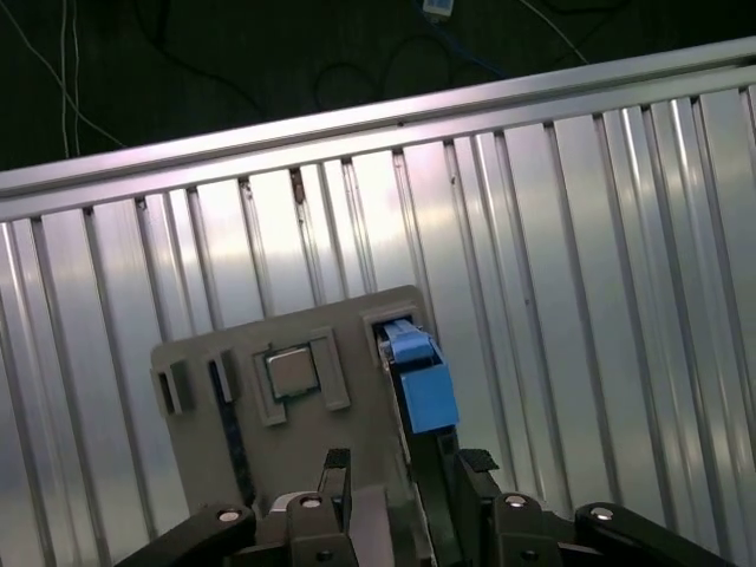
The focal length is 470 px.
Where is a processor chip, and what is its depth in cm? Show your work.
Pixel: (289, 372)
Edge pixels: (286, 349), (297, 395)
Size in pixels = √((297 − 286)² + (395 − 349)²) = 47 px
Real size ≈ 3.4 cm
Depth = focal length × real size ÷ size in pixels = 470 × 3.4 ÷ 47 = 34.0 cm
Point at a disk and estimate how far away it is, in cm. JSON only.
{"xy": [418, 384], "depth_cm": 20.0}
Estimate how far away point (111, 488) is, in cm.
35.4
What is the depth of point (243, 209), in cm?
36.0
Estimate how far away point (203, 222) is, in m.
0.36
